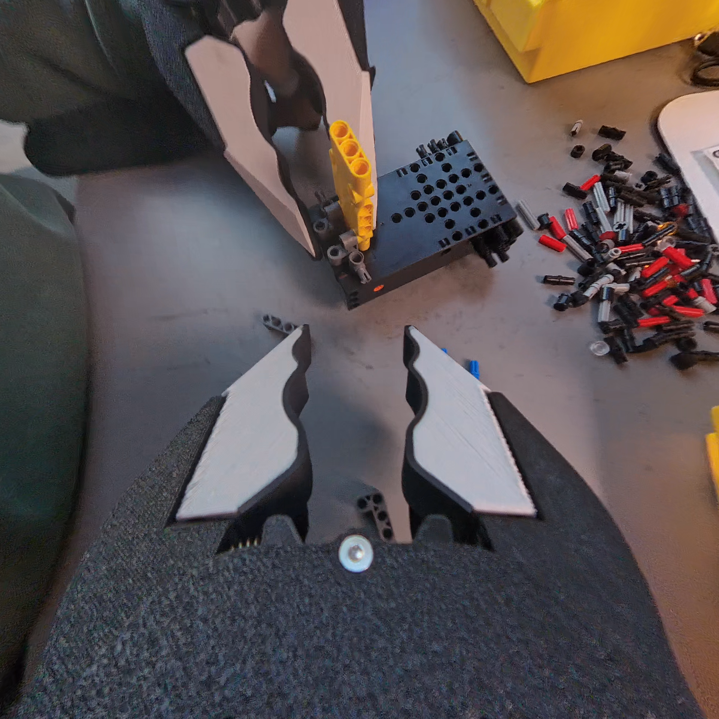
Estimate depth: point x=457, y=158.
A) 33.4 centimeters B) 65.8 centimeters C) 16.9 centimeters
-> C) 16.9 centimeters
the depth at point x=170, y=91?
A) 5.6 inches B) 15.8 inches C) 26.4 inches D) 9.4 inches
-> D) 9.4 inches
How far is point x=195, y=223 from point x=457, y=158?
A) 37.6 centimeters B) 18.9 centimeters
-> B) 18.9 centimeters
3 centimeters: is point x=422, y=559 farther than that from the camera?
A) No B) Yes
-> B) Yes
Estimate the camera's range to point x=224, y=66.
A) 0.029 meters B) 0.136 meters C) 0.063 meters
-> B) 0.136 meters
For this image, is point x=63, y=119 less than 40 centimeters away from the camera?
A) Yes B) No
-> A) Yes
